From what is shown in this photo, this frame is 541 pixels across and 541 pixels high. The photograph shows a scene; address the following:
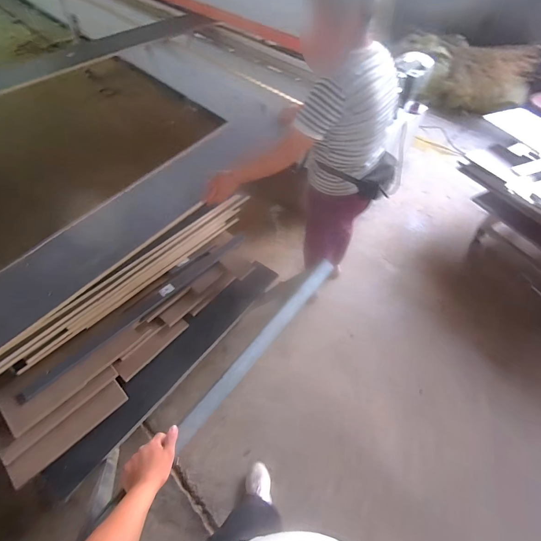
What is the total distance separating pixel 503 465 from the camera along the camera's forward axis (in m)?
1.737

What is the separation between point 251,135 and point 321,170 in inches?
54.46

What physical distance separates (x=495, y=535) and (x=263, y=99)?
305.7cm

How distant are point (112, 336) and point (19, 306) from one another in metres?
0.440

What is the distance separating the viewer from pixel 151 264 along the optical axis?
1.372 metres

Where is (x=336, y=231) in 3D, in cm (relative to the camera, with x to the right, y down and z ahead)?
(31.4, -18.8, 144.5)

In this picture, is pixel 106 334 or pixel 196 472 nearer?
pixel 106 334

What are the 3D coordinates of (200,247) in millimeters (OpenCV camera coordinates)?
(-361, -118, 1538)

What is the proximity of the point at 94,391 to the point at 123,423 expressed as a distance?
16.7 cm

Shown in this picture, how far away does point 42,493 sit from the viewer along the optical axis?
4.121ft

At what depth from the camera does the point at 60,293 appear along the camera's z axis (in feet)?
4.721

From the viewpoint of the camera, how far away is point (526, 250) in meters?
2.086

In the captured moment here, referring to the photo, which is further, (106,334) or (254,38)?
(254,38)

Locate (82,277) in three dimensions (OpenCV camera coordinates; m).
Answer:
(-0.907, 0.035, 1.440)

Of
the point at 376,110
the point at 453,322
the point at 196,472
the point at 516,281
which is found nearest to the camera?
the point at 376,110

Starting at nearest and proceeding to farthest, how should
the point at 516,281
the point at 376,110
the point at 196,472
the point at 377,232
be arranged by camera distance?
1. the point at 376,110
2. the point at 196,472
3. the point at 516,281
4. the point at 377,232

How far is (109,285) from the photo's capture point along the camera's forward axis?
126.3 centimetres

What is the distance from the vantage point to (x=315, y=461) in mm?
1481

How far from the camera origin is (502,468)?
5.644 feet

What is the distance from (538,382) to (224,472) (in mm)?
1871

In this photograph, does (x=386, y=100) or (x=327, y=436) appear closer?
(x=386, y=100)

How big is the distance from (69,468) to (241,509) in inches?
25.22

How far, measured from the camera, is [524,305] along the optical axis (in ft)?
6.378
